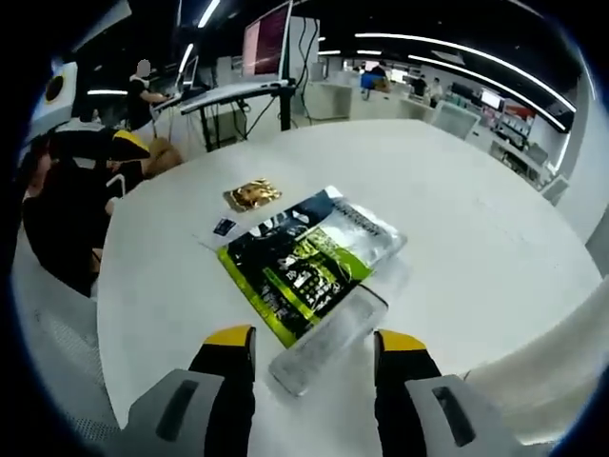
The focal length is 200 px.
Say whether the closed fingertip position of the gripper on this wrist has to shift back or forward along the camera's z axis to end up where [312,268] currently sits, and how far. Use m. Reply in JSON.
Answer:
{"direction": "forward", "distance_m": 0.044}

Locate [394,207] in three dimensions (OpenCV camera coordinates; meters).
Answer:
(0.100, -0.039, 0.243)

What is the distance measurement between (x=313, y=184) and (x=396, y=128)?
19.32 inches

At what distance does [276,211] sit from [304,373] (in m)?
0.176

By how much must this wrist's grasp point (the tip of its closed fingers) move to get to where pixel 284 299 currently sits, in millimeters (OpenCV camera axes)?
(-37, -7, 24)

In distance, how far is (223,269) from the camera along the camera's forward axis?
0.557ft

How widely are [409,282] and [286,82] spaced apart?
507 mm

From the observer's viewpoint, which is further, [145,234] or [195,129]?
[195,129]

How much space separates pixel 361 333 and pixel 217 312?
111mm

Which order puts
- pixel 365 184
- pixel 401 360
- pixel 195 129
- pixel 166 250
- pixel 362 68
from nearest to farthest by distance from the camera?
pixel 401 360 → pixel 166 250 → pixel 365 184 → pixel 195 129 → pixel 362 68

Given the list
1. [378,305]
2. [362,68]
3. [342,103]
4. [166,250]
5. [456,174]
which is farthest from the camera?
[362,68]

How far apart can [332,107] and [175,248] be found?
3718 millimetres

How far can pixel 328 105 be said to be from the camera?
3.005 m

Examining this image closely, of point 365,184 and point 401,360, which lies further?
point 365,184

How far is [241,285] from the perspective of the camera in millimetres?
158

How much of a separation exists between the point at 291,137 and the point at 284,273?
36.3 centimetres

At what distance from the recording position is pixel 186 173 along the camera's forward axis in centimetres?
31.2

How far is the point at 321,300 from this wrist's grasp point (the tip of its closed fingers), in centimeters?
2.6

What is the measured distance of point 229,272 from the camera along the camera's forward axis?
0.166m

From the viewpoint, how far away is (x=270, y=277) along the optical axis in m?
0.164

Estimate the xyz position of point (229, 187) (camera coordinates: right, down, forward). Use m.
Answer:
(-0.127, -0.074, 0.269)

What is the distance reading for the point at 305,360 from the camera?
0.097 m

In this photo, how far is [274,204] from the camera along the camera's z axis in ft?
0.783

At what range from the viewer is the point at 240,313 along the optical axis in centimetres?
14.2

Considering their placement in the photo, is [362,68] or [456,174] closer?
[456,174]

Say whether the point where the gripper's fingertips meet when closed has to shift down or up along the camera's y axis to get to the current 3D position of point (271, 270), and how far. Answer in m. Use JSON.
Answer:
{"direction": "up", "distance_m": 0.027}

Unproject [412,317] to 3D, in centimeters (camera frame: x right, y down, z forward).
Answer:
(7.8, 6.5, 14.2)
